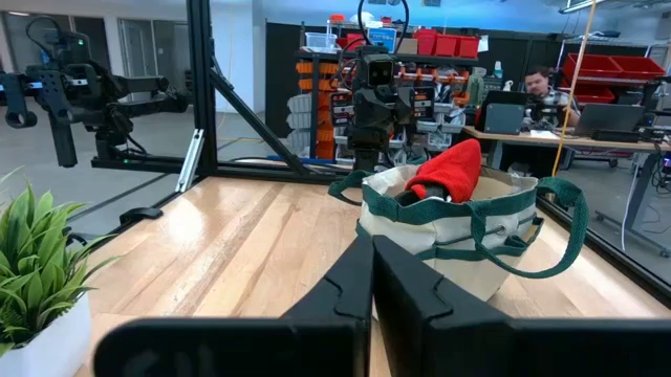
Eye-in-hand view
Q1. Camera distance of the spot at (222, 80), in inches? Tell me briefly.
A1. The depth of the spot at (222, 80) is 28 in.

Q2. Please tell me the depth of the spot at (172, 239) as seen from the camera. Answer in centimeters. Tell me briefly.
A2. The spot at (172, 239) appears at a camera distance of 50 cm.

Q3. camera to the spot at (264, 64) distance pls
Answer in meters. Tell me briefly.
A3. The range from the camera to the spot at (264, 64) is 4.73 m.

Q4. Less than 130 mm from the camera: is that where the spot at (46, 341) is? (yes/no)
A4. No

